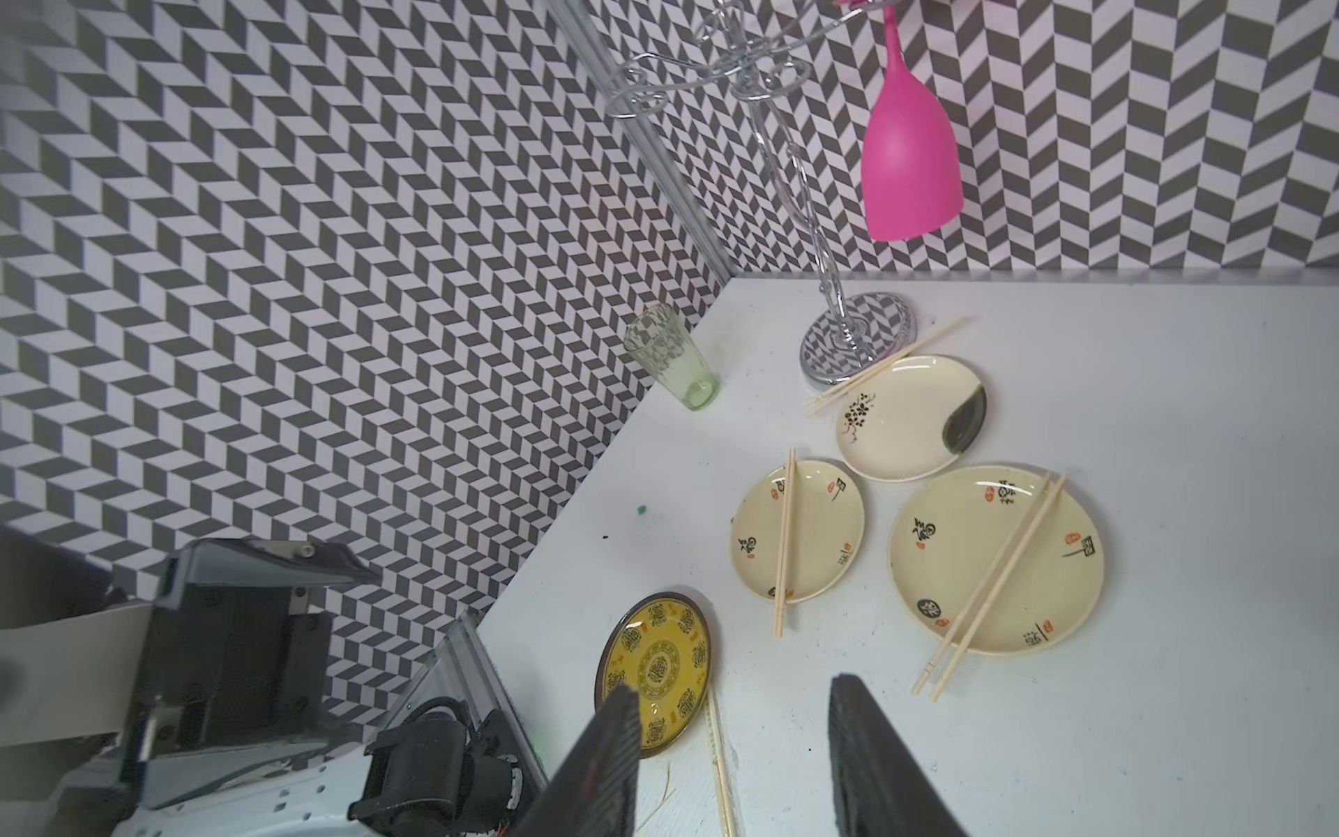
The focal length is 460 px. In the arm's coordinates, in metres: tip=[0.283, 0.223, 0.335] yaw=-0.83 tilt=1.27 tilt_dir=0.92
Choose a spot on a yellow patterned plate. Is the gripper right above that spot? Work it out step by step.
Yellow patterned plate: at (657, 649)
Going straight down, the gripper lands: below the picture
Gap right in the picture ≈ -0.242 m
Gap up in the picture ≈ 0.160 m
Picture right, in the arm's axes = (cos(yaw), sin(yaw)) = (cos(-0.83), sin(-0.83)) = (0.675, -0.738)
Picture up, in the arm's axes = (-sin(yaw), cos(yaw)) = (0.738, 0.675)
Move = gap right × picture right + gap up × picture up = -0.242 × (0.675, -0.738) + 0.160 × (0.738, 0.675) = (-0.045, 0.287) m
New position = tip + move = (0.283, 0.223) + (-0.045, 0.287) = (0.238, 0.510) m
Length of the move = √((-0.045)² + 0.287²) = 0.291 m
Lined up (within 0.02 m)? 0.291 ≥ 0.02, so no
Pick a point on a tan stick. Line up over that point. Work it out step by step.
Tan stick: at (1057, 489)
Going straight down, the gripper lands: below the picture
Gap right in the picture ≈ 0.147 m
Gap up in the picture ≈ 0.203 m
Picture right, in the arm's axes = (cos(yaw), sin(yaw)) = (cos(-0.83), sin(-0.83)) = (0.675, -0.738)
Picture up, in the arm's axes = (-sin(yaw), cos(yaw)) = (0.738, 0.675)
Move = gap right × picture right + gap up × picture up = 0.147 × (0.675, -0.738) + 0.203 × (0.738, 0.675) = (0.249, 0.029) m
New position = tip + move = (0.283, 0.223) + (0.249, 0.029) = (0.532, 0.252) m
Length of the move = √(0.249² + 0.029²) = 0.251 m
Lined up to begin with (within 0.02 m)? 0.251 ≥ 0.02, so no
